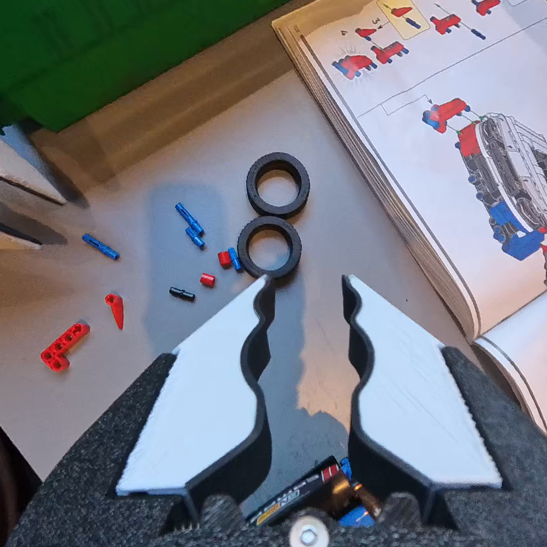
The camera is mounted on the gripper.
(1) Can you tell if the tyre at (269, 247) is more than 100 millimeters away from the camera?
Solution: Yes
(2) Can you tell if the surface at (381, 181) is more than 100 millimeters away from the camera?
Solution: Yes
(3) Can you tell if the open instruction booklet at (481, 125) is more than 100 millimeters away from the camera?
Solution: Yes
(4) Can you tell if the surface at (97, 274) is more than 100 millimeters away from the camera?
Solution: Yes
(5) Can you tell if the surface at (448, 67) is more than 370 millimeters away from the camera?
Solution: No
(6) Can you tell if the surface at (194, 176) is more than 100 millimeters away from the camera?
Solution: Yes
